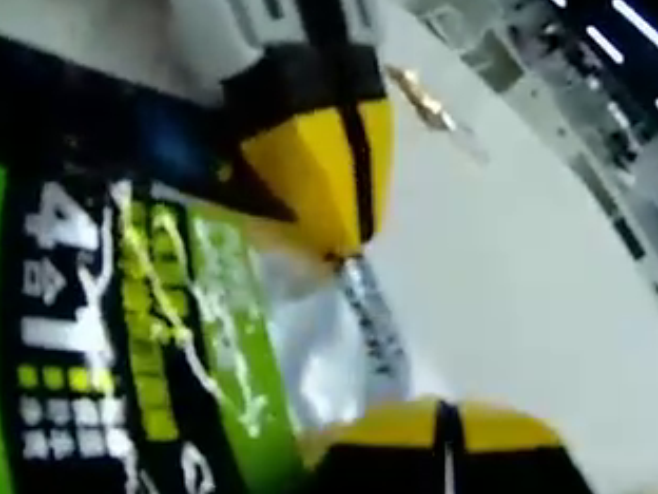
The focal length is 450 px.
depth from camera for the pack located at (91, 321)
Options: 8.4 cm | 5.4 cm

8.4 cm

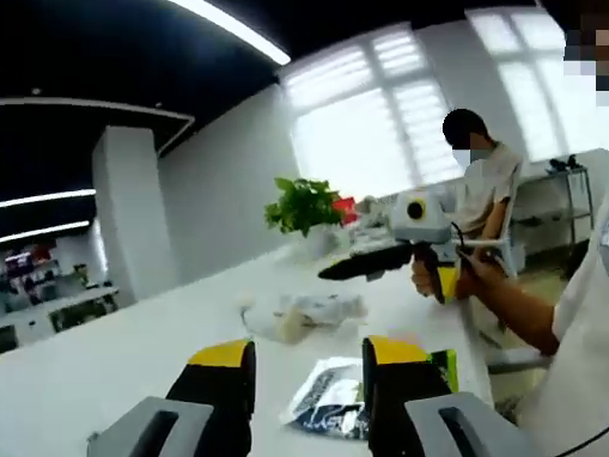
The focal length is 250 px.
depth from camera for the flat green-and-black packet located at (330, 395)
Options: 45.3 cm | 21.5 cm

21.5 cm

